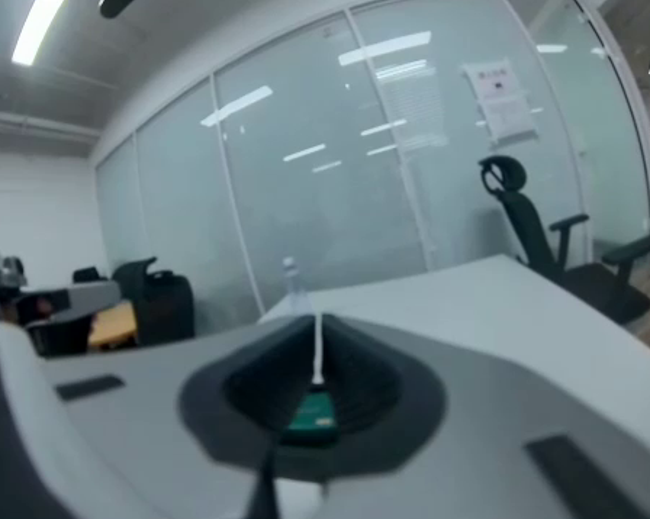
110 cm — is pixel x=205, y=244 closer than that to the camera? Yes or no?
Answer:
No.
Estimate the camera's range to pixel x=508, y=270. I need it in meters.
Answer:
0.646
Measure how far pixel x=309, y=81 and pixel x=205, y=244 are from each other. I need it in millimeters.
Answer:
1336
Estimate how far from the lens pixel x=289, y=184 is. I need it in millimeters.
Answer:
1221
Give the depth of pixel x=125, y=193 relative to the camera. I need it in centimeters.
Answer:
169.1
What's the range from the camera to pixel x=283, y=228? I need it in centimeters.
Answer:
130.0
